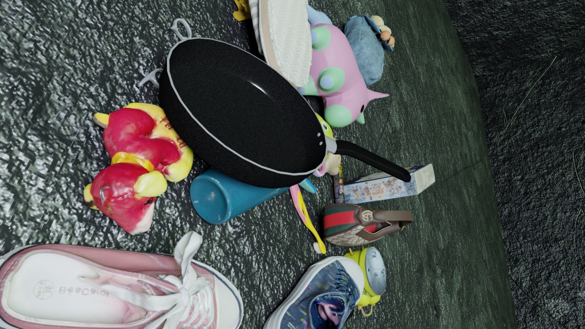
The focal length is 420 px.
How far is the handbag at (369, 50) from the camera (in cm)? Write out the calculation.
Opposite edges: (353, 15), (380, 79)
Physical size ~ 15.4 cm
Size in pixels = sqrt((380 - 353)**2 + (79 - 15)**2) = 69 px
Depth = focal length * physical size / size in pixels = 420 * 15.4 / 69 = 93.7 cm
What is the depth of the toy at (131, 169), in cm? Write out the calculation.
Opposite edges: (137, 103), (137, 234)
Physical size ~ 12.2 cm
Size in pixels = 234 - 103 = 131 px
Depth = focal length * physical size / size in pixels = 420 * 12.2 / 131 = 39.1 cm
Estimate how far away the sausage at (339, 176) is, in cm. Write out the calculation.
Opposite edges: (338, 155), (342, 203)
Physical size ~ 8.8 cm
Size in pixels = sqrt((342 - 338)**2 + (203 - 155)**2) = 48 px
Depth = focal length * physical size / size in pixels = 420 * 8.8 / 48 = 77.0 cm
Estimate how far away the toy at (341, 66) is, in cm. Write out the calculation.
Opposite edges: (360, 15), (360, 123)
Physical size ~ 19.1 cm
Size in pixels = 123 - 15 = 108 px
Depth = focal length * physical size / size in pixels = 420 * 19.1 / 108 = 74.3 cm
